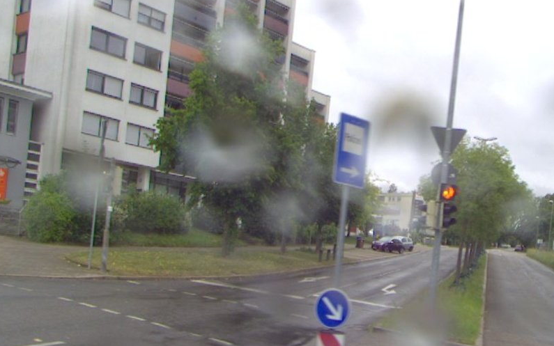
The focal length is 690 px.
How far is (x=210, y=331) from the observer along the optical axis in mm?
12747

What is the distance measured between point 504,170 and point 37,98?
3129cm

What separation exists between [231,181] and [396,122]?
22277 millimetres

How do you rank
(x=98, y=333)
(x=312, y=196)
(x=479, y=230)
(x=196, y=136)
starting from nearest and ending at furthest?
(x=98, y=333) < (x=479, y=230) < (x=196, y=136) < (x=312, y=196)

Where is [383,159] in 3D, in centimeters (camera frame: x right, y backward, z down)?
(120, -771, -15)

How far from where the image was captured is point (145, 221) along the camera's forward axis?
118 feet

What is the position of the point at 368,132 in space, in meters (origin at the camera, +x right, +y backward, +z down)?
(1.06, -7.88, -0.43)

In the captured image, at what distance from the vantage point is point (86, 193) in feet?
101

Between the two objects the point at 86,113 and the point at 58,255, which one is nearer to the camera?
the point at 58,255

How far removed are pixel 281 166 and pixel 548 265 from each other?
51.2 meters

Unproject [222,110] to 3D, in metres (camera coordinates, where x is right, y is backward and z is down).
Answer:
(-2.30, -31.55, -2.59)

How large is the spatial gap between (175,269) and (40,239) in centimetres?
838

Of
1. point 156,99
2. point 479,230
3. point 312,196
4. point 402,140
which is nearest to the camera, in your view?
point 402,140

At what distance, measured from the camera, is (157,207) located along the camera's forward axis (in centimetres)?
3700

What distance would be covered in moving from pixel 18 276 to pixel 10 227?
44.3 ft

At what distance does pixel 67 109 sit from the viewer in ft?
150

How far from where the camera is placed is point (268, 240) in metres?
48.6

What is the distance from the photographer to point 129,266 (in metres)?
22.4

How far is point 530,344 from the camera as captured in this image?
50.8ft

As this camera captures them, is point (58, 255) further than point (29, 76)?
No

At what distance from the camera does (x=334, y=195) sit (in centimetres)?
4239

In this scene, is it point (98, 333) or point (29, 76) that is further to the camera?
point (29, 76)

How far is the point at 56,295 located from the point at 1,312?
3301 millimetres
